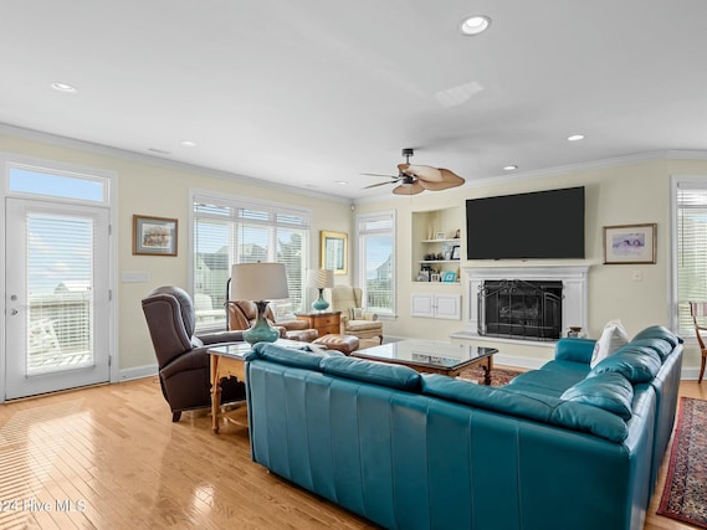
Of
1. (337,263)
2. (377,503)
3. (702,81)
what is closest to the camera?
(377,503)

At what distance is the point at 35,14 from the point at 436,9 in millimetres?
2185

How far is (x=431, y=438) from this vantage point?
5.43 feet

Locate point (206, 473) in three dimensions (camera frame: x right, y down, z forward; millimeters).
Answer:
(-905, 1293, 2583)

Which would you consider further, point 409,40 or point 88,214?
point 88,214

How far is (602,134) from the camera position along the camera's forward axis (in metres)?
4.09

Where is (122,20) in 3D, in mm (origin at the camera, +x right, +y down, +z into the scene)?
(-1288, -1368, 2349)

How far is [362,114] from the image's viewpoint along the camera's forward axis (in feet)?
12.1

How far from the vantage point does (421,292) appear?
686cm

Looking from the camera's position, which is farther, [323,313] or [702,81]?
[323,313]

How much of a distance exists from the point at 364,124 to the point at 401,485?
3150 mm

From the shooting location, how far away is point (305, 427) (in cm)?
219

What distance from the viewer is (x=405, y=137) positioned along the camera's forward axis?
4250 mm

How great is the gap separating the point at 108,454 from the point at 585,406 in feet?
9.84

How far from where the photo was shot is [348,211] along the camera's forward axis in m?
7.82

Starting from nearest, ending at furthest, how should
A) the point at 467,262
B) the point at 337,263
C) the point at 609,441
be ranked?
the point at 609,441 < the point at 467,262 < the point at 337,263

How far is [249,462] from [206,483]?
321 millimetres

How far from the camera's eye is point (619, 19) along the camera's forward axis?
221 centimetres

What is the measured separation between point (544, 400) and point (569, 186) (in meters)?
4.64

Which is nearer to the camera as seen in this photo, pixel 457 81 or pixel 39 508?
pixel 39 508

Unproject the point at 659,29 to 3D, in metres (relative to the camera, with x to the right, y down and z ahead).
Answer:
(1.76, -1.36, 2.30)

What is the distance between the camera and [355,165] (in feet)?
17.8

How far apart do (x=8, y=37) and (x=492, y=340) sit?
5.74 m
